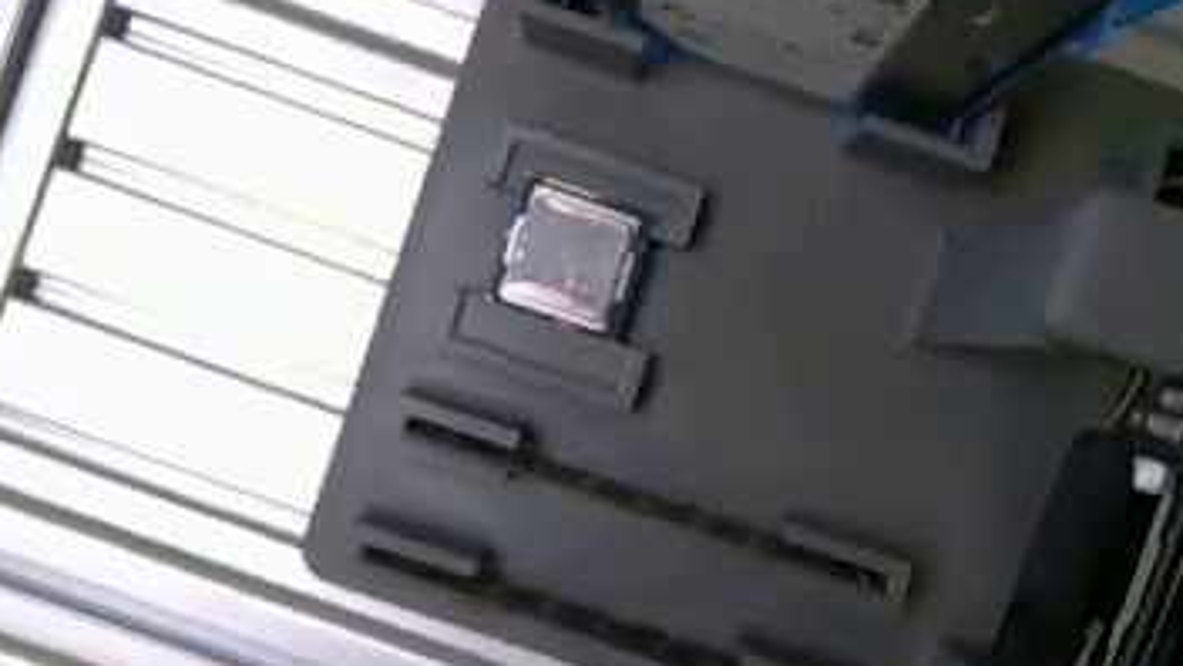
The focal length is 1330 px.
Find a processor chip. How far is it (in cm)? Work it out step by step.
Pixel: (573, 250)
Endpoints: (510, 236), (634, 280)
Apparent size = √((634 − 510)² + (280 − 236)²) = 132 px
Physical size ≈ 3.5 cm
Depth = focal length × physical size / apparent size = 1330 × 3.5 / 132 = 35.3 cm
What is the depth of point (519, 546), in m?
0.367
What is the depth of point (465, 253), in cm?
36.5
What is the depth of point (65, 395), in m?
0.374
